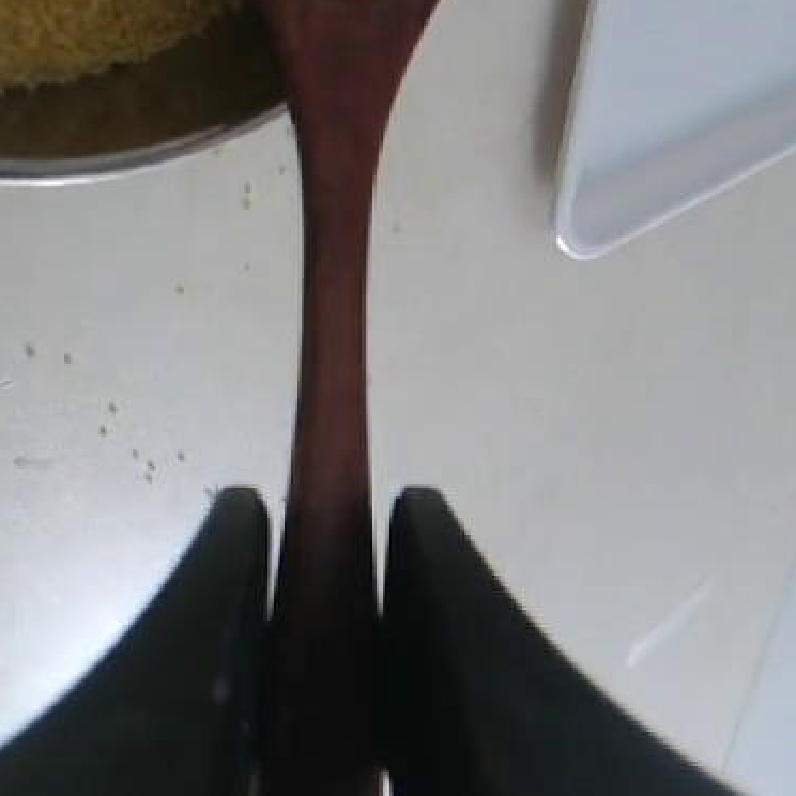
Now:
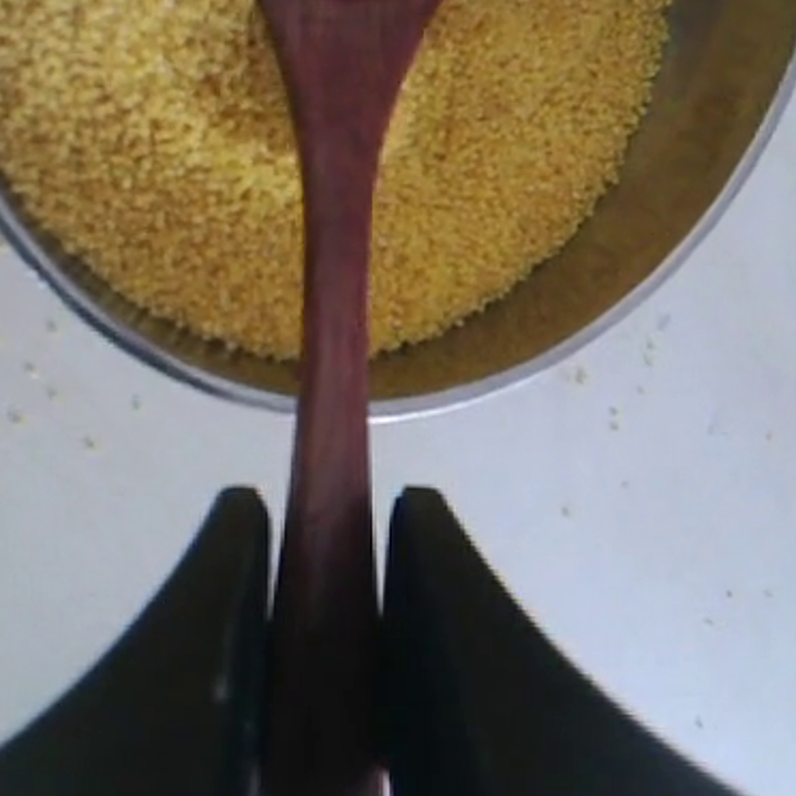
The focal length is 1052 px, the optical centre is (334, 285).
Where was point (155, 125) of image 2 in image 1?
out of view
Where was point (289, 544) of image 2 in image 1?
on the gripper
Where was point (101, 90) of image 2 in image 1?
out of view
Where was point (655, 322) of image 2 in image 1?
hidden
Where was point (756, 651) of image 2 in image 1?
hidden
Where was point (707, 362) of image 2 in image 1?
hidden
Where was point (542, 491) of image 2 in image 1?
[162, 270]
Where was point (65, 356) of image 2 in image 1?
out of view
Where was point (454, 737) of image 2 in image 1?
on the gripper
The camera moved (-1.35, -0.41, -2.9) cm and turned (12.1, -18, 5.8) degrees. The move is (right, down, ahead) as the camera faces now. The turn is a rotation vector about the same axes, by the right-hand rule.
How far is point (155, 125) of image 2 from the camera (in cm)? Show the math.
Same point in image 1: out of view, so can't triangulate
Estimated depth ≈ 14.4 cm
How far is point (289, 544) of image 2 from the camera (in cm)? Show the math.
Same point in image 1: it moves with the camera, so can't triangulate
Estimated depth ≈ 10.1 cm
